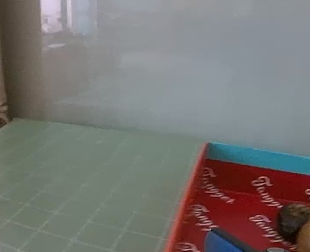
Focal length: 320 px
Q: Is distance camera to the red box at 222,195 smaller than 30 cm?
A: No.
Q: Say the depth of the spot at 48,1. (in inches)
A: 23.1 in.
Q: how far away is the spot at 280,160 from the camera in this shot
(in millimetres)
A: 361 mm.
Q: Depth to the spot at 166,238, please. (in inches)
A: 11.5 in.
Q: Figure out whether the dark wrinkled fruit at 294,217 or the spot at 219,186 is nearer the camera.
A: The dark wrinkled fruit at 294,217.
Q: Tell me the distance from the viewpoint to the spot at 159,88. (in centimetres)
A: 57.9 cm.
